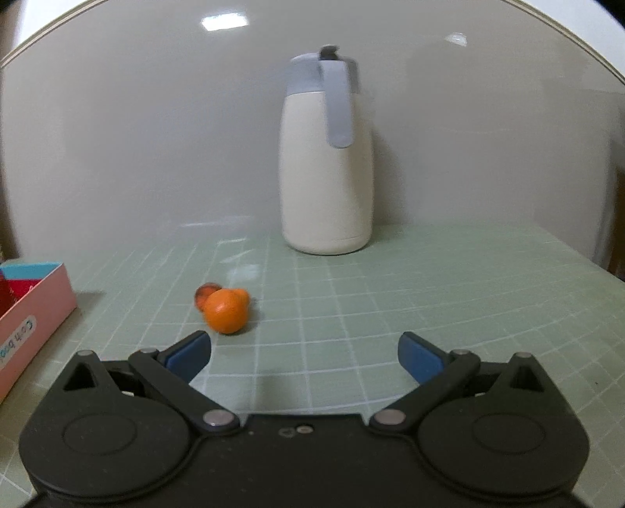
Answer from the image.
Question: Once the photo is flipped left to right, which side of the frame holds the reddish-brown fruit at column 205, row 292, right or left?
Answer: Right

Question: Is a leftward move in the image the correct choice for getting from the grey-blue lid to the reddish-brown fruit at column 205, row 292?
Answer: Yes

